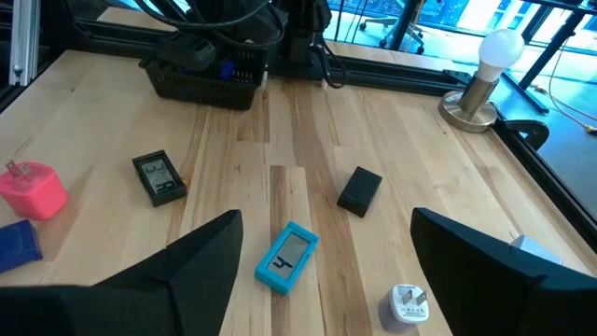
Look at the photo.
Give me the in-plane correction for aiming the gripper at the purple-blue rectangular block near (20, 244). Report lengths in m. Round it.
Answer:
Move 0.24 m to the left and 0.09 m down.
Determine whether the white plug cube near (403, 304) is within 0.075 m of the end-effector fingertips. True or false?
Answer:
false
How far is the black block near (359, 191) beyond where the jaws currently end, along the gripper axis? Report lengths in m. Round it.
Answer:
0.23 m forward.
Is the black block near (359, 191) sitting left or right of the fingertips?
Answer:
The black block near (359, 191)? right.
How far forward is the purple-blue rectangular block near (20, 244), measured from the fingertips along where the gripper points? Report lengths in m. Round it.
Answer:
It's 0.11 m.
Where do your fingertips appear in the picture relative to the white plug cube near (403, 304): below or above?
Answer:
The fingertips appear above the white plug cube near (403, 304) in the picture.
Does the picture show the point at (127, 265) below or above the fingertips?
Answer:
In the picture, the point at (127, 265) is below the fingertips.
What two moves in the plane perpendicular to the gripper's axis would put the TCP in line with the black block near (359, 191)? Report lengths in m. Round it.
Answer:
The in-plane displacement from the gripper axis to the black block near (359, 191) amounts to 0.05 m to the right and 0.10 m down.
